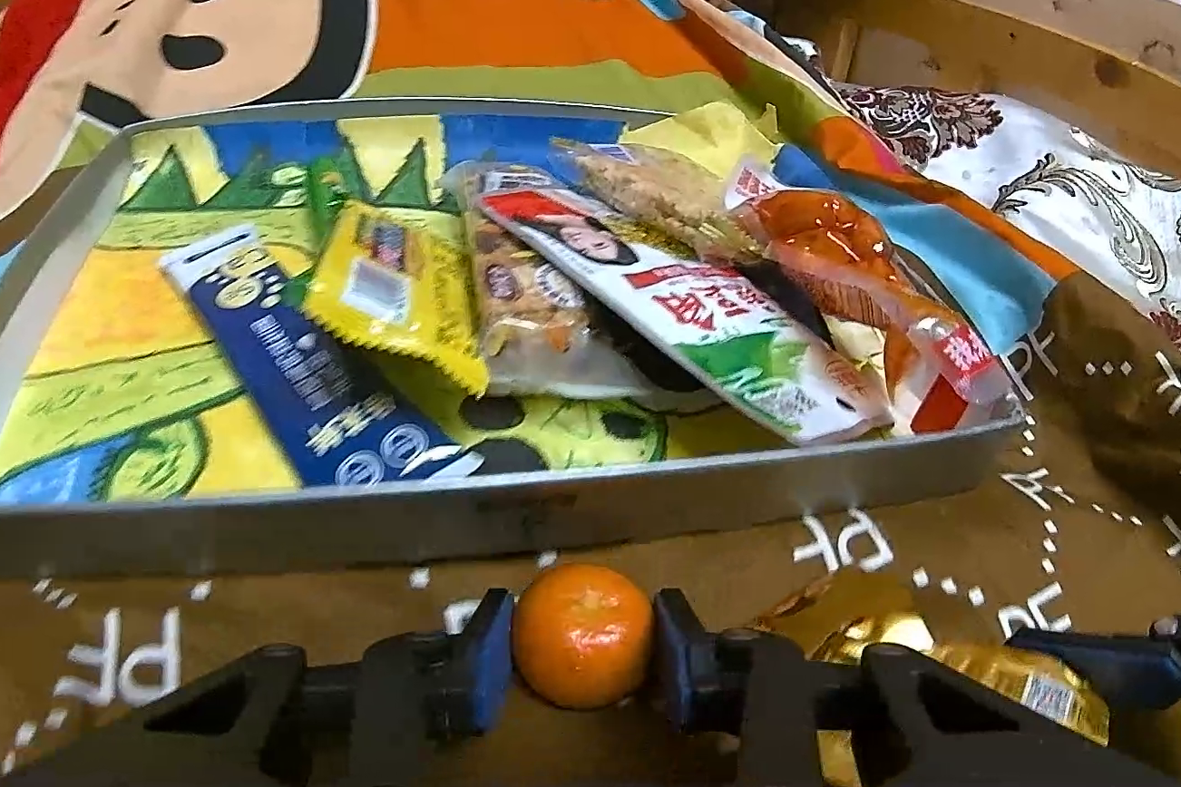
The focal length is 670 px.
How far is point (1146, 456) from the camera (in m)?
0.191
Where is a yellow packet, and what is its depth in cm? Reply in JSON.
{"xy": [395, 291], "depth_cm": 17.5}
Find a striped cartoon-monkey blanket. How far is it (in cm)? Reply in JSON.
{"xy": [214, 8], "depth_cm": 31.9}
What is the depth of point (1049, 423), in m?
0.234
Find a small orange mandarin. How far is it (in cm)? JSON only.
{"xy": [582, 632], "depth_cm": 13.5}
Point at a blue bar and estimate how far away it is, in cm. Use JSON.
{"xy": [315, 372], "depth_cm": 19.7}
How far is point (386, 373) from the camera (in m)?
0.202
